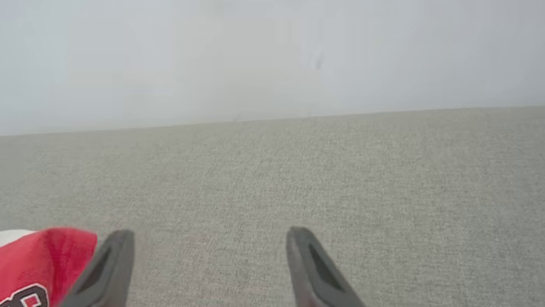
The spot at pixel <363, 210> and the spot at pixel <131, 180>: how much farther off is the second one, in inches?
2.9 in.

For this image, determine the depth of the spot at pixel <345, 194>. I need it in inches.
9.9 in.

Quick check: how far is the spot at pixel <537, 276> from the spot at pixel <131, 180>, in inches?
10.7 in.

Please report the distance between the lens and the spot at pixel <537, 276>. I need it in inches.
7.1 in.

